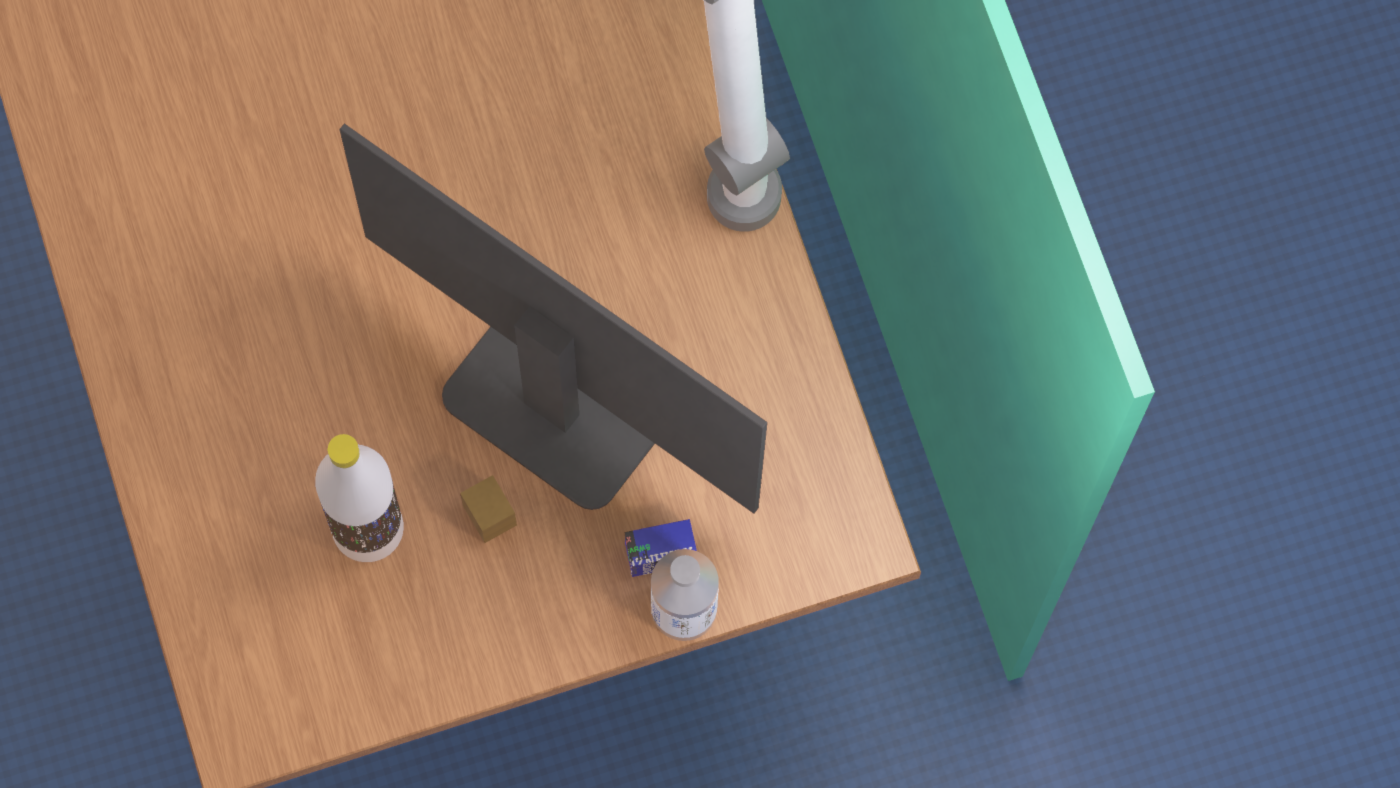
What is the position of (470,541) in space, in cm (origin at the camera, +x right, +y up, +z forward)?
(-24.3, -15.6, 369.7)

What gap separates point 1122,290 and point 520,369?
1.214m

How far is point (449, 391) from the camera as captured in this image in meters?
3.735

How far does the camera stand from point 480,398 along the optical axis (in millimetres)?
3733

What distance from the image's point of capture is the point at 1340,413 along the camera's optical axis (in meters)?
4.523

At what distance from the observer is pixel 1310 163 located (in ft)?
15.171

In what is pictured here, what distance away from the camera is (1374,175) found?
4.620 metres

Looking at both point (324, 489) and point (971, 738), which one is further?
point (971, 738)

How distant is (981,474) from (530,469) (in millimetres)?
675

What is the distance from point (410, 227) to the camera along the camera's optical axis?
138.98 inches

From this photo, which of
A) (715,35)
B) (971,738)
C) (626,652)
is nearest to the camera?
(715,35)

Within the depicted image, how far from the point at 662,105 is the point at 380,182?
48.7 cm

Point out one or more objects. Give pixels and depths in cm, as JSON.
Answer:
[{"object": "box", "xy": [656, 544], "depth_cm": 364.8}, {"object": "monitor", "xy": [569, 354], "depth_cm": 350.2}]

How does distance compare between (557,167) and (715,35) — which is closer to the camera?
(715,35)

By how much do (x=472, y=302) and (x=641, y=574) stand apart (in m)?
0.340

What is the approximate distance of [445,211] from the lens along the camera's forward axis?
339.0 cm

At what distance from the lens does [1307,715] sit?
4.406 meters

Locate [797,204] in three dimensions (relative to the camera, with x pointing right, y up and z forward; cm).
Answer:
(12.9, 25.0, 459.9)
